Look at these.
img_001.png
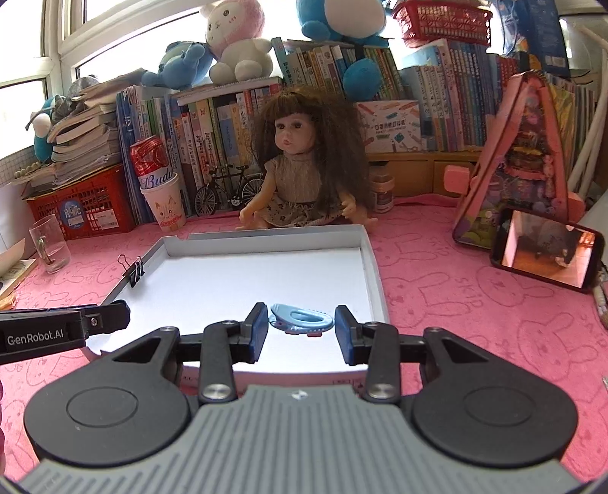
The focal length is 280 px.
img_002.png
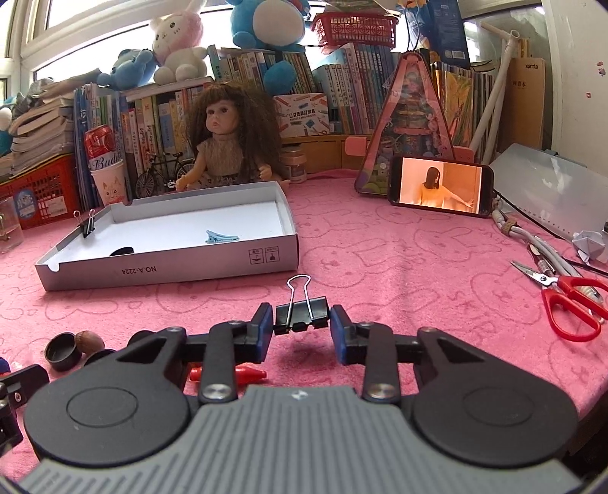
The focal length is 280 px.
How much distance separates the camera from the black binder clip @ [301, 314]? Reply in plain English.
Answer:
Its depth is about 14.5 cm.
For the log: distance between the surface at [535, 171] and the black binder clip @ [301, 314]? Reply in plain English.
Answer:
Straight line: 52.6 cm.
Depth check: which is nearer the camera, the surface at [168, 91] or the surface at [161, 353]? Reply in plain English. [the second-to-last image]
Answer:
That's the surface at [161, 353].
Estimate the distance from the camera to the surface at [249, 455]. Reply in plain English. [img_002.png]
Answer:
That's 3.8 cm.
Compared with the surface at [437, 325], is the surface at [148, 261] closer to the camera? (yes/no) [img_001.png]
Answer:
No
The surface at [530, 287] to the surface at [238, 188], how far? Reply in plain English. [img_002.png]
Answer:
Best guess: 41.9 cm.
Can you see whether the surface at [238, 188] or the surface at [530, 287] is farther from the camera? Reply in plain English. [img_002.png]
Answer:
Farther: the surface at [238, 188]
